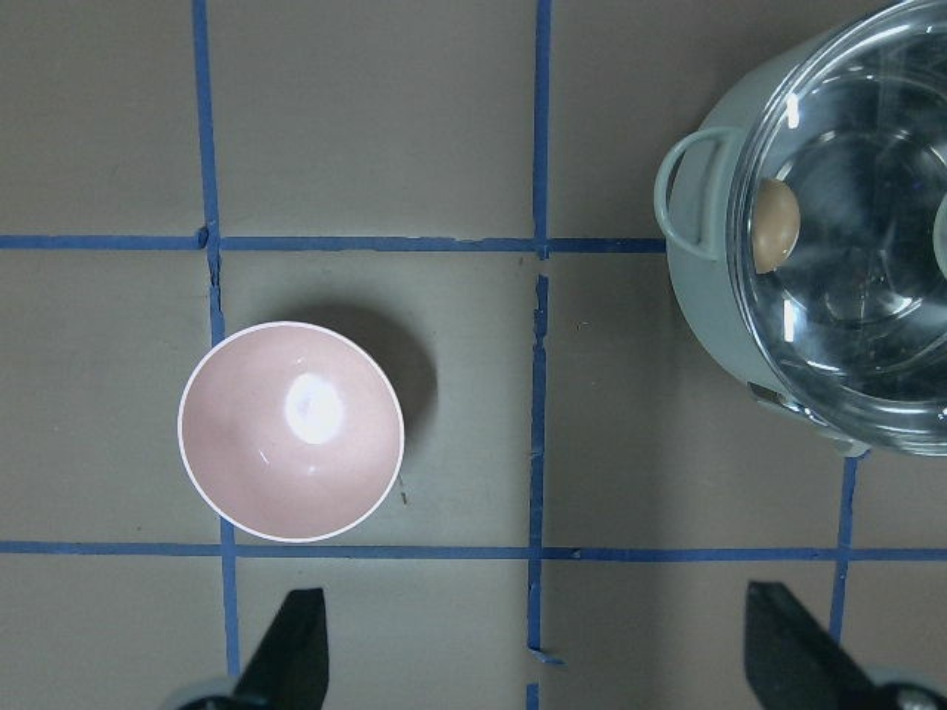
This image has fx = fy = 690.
the lid near (836, 213) depth along approach from the fingertips: 32 cm
the lid near (836, 213) lateral offset from the fingertips: 23 cm to the right
